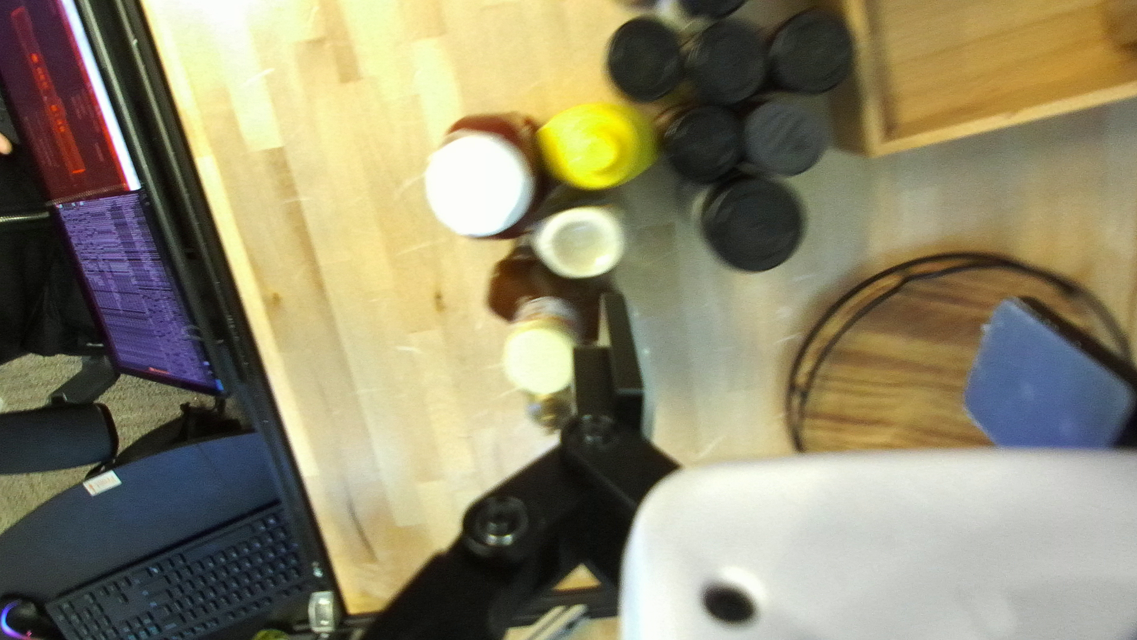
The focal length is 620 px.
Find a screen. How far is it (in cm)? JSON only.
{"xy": [136, 285], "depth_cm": 53.0}
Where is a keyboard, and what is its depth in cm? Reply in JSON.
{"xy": [177, 575], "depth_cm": 84.0}
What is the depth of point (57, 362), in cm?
95.4
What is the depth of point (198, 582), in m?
0.837
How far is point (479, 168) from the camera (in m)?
0.322
